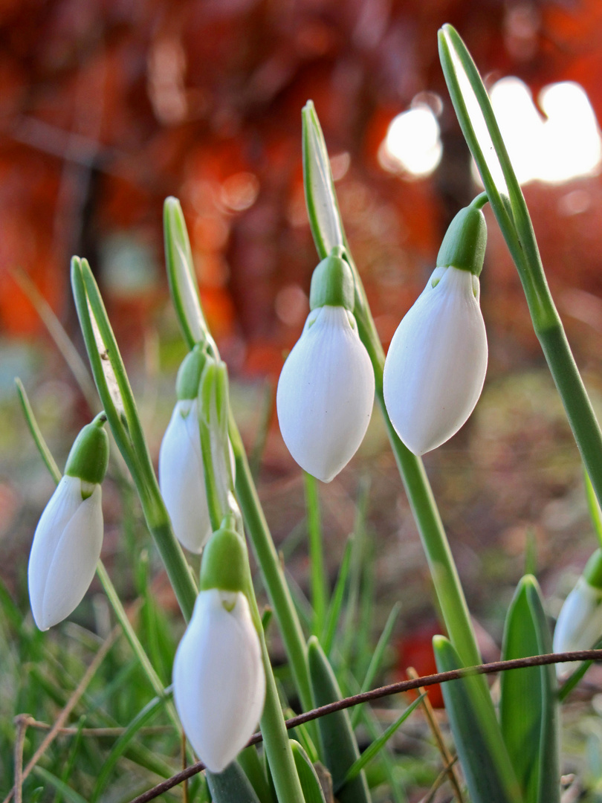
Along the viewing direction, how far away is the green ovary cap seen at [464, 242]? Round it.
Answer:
4 in or so.
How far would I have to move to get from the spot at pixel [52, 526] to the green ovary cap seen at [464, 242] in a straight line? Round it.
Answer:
approx 2 in
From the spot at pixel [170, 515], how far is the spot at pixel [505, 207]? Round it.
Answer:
I'd say 2 in.
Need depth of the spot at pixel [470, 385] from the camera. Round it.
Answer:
About 4 in from the camera.
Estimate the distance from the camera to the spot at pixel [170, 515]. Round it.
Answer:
Looks like 4 in.
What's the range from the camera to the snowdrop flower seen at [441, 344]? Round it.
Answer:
I'd say 4 in.
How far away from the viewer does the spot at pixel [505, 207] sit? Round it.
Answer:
About 4 in.
